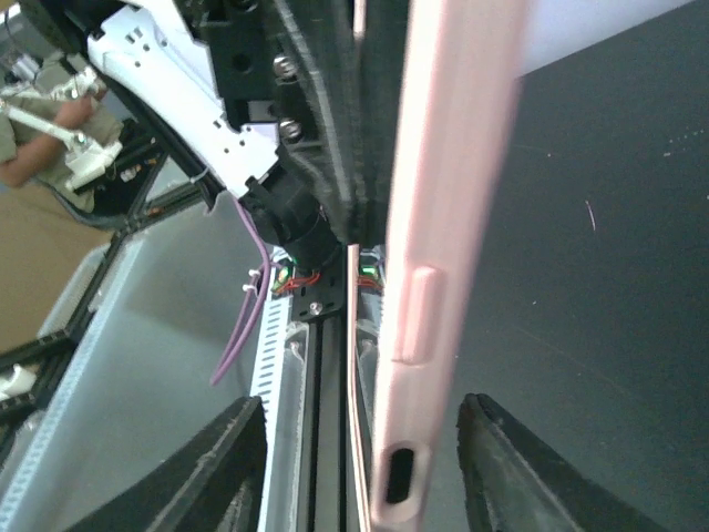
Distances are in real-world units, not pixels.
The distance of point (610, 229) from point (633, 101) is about 20.6 cm.
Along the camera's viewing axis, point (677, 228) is 37.7 cm out.
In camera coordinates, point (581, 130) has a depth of 51.2 cm.
